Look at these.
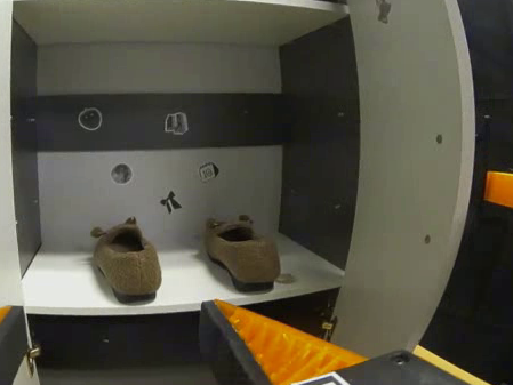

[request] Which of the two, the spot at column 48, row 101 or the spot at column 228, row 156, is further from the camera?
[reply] the spot at column 228, row 156
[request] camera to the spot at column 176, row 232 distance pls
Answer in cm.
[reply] ~72.1 centimetres
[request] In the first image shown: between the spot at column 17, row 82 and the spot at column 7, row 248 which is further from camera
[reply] the spot at column 17, row 82
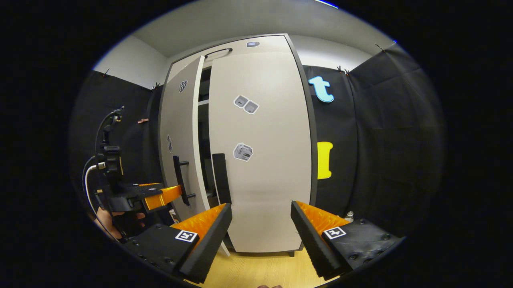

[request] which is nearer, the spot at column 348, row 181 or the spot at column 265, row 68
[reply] the spot at column 265, row 68
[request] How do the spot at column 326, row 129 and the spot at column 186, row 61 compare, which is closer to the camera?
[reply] the spot at column 186, row 61
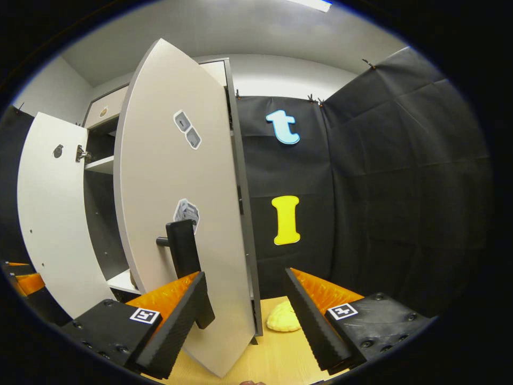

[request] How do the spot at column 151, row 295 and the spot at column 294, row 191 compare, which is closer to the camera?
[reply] the spot at column 151, row 295
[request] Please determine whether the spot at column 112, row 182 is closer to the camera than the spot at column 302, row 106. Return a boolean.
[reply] true
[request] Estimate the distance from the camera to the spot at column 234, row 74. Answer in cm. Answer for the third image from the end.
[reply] ~70.6 centimetres
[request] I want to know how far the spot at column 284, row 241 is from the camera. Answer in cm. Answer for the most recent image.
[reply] ~100.9 centimetres
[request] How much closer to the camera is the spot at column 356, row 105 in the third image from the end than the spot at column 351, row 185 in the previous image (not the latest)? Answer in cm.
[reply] 37.2 centimetres
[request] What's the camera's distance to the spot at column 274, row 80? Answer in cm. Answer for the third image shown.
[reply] ~113.2 centimetres
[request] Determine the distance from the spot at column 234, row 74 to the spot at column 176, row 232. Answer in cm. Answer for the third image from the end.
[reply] ~37.8 centimetres
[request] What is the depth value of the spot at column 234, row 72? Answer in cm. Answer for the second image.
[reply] ~33.7 centimetres
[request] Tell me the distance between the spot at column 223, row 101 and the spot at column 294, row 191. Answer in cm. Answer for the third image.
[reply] ~78.8 centimetres
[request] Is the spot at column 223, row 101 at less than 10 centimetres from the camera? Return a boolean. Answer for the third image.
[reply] false
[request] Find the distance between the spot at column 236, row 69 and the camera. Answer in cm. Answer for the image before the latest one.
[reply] ~33.5 centimetres
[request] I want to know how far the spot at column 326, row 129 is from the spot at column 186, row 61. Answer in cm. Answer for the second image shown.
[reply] ~103.1 centimetres
